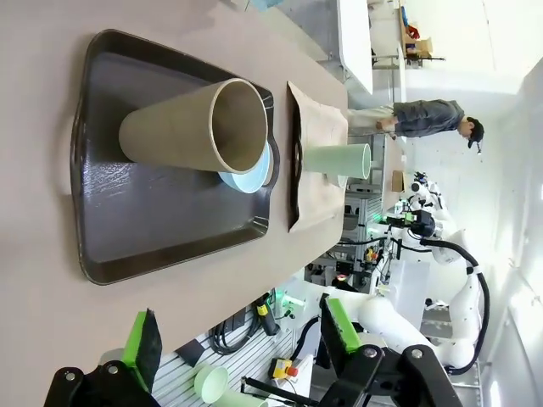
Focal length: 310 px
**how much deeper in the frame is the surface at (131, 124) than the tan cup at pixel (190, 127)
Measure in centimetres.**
6.3

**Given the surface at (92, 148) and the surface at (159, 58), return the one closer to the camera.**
surface at (92, 148)

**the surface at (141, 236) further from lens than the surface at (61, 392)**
Yes

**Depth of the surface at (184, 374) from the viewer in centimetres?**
67.1

